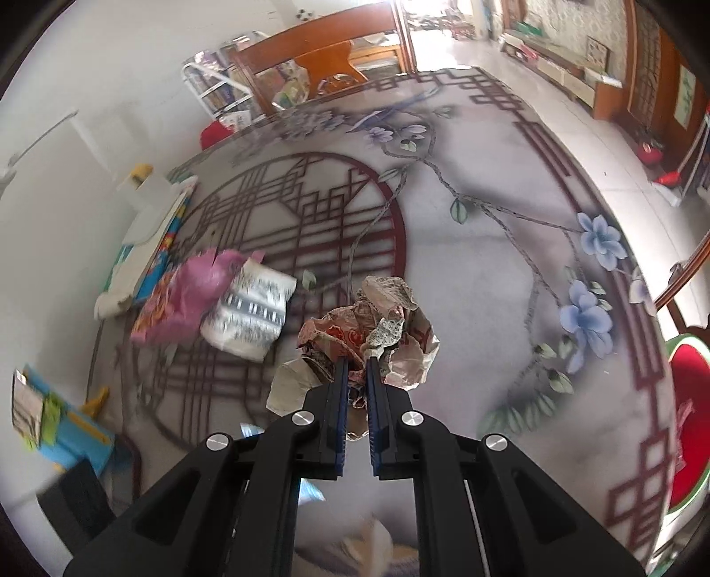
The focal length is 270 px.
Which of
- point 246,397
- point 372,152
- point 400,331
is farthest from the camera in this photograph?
point 372,152

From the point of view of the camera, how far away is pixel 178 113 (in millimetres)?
645

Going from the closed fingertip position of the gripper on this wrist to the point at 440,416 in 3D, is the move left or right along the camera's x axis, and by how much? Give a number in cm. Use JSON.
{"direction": "right", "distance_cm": 5.7}

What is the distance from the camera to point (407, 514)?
0.143 m

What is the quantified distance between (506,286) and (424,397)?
10.7 centimetres

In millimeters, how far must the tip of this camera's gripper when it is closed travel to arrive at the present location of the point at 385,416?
54

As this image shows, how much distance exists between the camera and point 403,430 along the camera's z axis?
69mm

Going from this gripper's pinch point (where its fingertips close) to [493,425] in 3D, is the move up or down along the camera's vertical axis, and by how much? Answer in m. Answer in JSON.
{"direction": "down", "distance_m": 0.048}

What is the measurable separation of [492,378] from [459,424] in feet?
0.129

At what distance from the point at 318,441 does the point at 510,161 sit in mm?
322

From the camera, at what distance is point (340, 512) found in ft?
0.510

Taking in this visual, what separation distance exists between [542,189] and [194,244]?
0.467 meters

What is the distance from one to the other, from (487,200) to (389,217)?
9.9cm

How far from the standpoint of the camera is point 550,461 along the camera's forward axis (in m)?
0.126

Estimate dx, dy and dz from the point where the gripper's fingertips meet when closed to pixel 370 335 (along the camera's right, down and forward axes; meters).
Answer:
(0.006, -0.020, -0.008)

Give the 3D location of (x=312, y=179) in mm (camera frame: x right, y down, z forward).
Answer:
(-56, -156, 328)

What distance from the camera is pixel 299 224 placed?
0.296 m

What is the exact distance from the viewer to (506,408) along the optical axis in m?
0.156

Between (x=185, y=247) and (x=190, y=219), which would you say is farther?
(x=190, y=219)

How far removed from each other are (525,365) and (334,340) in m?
0.139

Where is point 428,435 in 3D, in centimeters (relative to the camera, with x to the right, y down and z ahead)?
(2.0, 3.7, 6.5)

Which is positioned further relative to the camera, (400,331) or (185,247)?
(185,247)

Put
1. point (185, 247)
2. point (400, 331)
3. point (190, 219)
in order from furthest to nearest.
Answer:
point (190, 219), point (185, 247), point (400, 331)

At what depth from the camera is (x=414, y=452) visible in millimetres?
63

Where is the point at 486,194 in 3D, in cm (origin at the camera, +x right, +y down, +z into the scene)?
(12.9, -10.4, 23.5)

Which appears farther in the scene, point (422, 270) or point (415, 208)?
point (415, 208)

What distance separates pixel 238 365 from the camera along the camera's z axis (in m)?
0.239
